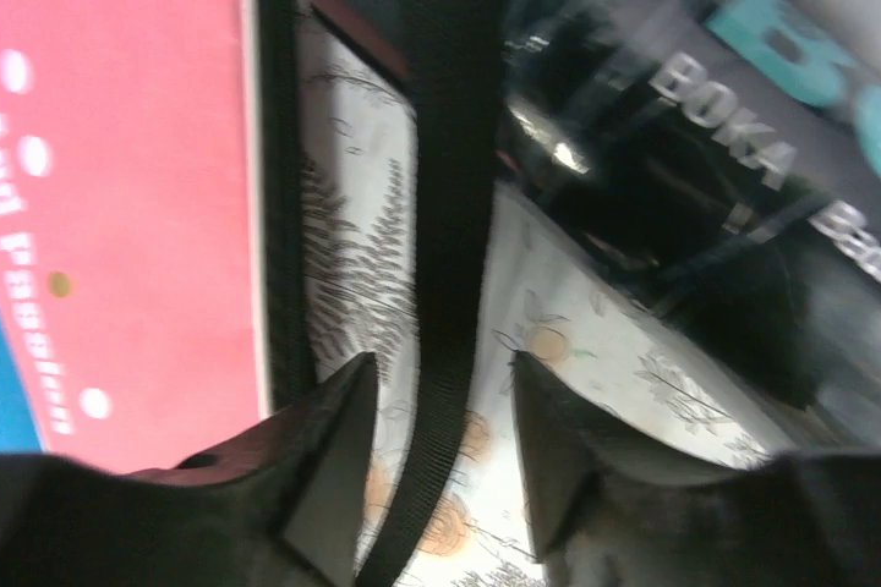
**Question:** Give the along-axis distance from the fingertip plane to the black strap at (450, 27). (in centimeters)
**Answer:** Approx. 2.0 centimeters

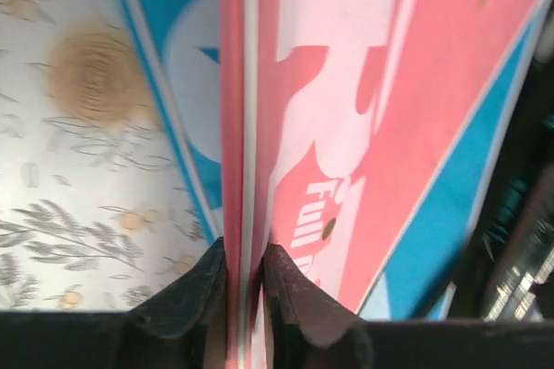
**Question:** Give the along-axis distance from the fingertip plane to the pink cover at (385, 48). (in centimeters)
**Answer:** Approx. 8.1 centimeters

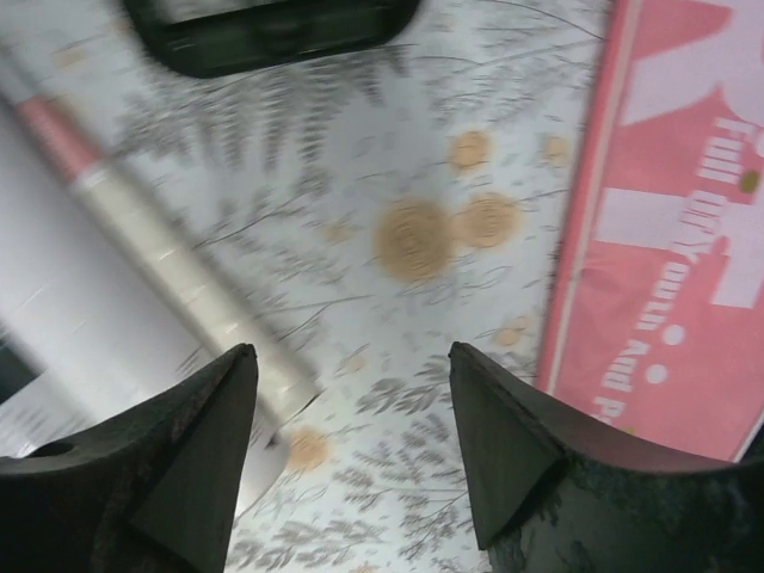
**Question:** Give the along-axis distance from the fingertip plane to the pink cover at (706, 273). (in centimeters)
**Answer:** Approx. 10.1 centimeters

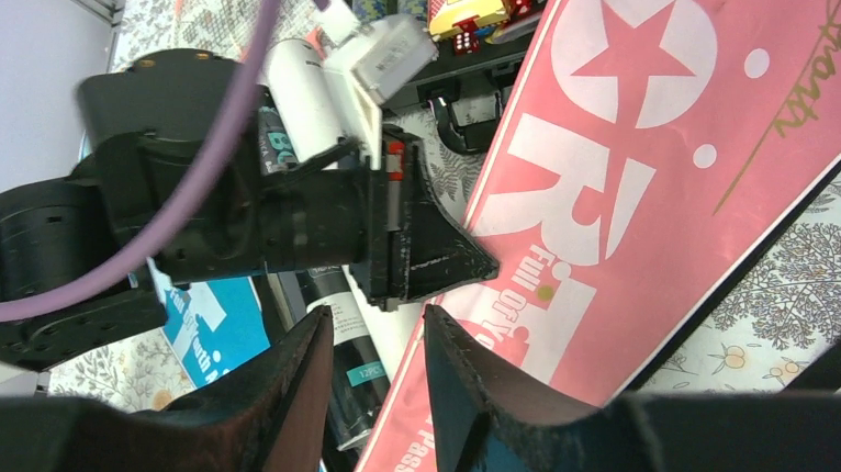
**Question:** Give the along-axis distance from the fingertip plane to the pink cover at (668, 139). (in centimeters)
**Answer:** Approx. 16.8 centimeters

